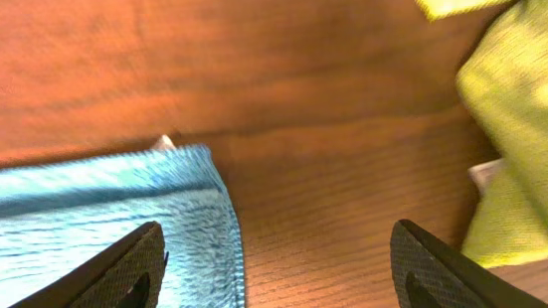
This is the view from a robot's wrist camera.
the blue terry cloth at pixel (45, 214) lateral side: Left
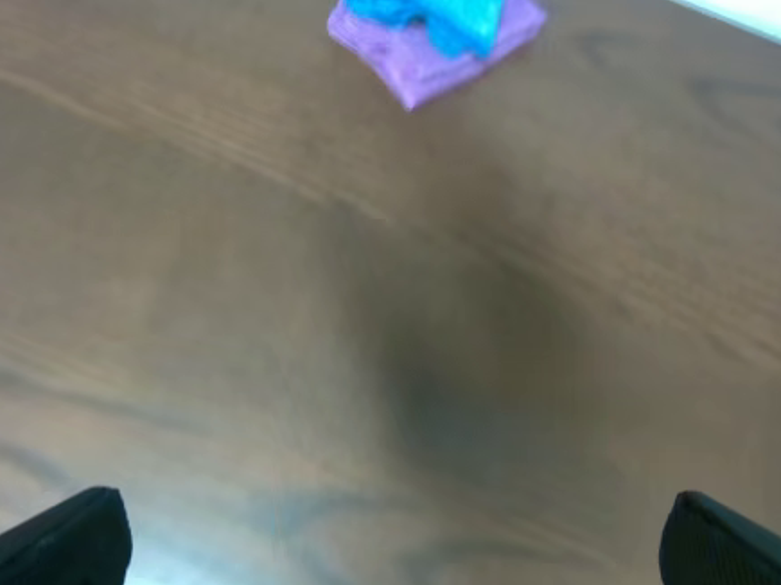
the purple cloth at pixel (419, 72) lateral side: Right
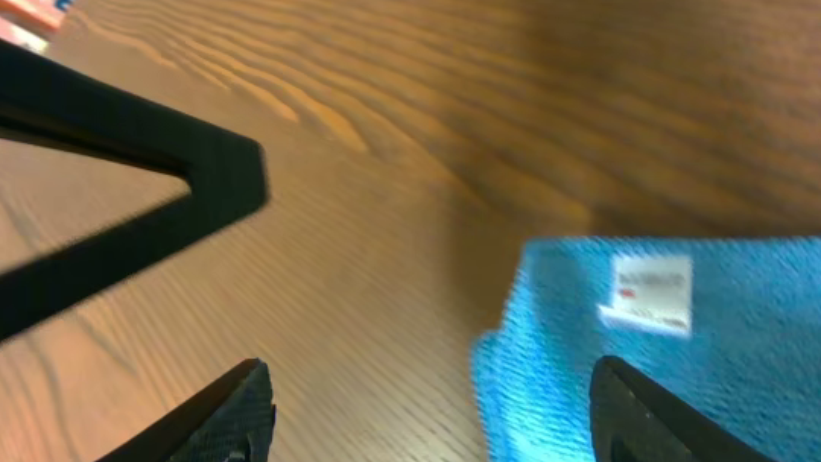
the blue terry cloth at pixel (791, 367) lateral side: Right
